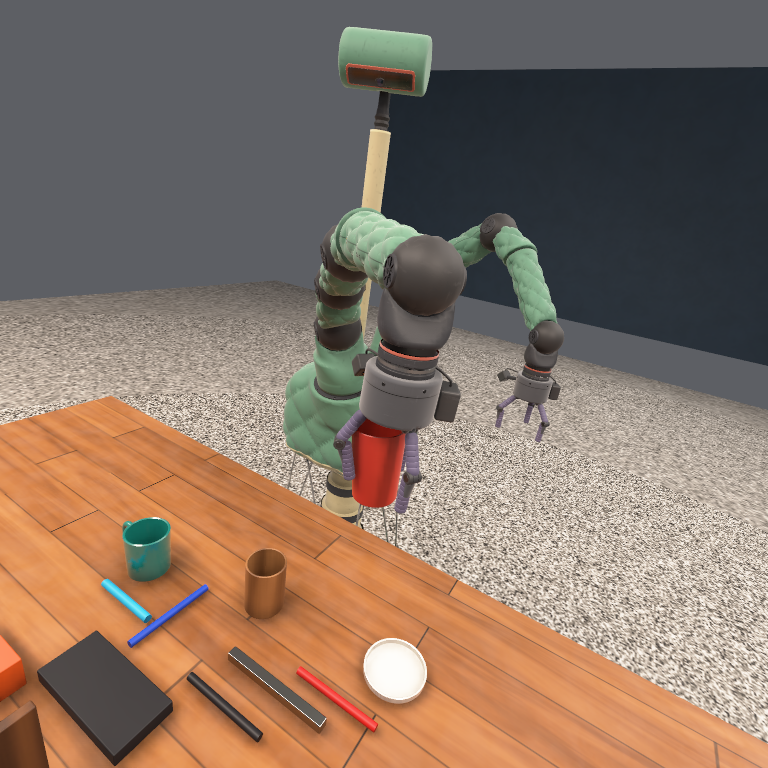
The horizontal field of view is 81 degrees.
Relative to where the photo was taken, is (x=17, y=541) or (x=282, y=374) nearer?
(x=17, y=541)

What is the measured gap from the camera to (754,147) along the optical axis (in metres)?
6.769

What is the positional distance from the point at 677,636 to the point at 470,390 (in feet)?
8.683

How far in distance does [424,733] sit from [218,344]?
4350mm

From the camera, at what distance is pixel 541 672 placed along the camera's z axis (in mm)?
737

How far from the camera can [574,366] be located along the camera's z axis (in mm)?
5627

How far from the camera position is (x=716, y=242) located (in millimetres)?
7276

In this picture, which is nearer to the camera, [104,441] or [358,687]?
[358,687]

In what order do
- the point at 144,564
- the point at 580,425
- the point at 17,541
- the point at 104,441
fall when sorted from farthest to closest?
the point at 580,425, the point at 104,441, the point at 17,541, the point at 144,564

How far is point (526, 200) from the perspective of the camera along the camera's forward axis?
28.119 feet

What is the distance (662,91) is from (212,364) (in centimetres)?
818.0

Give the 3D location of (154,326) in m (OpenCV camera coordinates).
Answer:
(-2.461, -0.617, 4.762)

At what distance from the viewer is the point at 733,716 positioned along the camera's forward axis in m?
1.583

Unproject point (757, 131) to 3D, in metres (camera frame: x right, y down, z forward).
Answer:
(5.643, -3.815, 6.709)

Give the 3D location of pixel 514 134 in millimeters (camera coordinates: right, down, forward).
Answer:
(2467, -4717, 8394)

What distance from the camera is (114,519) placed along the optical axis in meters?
0.924

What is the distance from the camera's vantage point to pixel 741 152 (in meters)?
6.856

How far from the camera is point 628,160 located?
7.602 m

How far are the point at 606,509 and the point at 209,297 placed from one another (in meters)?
5.644

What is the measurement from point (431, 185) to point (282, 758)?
10.101 meters

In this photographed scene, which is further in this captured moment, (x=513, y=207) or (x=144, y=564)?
(x=513, y=207)

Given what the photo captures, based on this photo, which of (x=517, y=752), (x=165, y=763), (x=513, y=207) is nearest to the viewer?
(x=165, y=763)

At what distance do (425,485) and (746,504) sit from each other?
7.314 feet
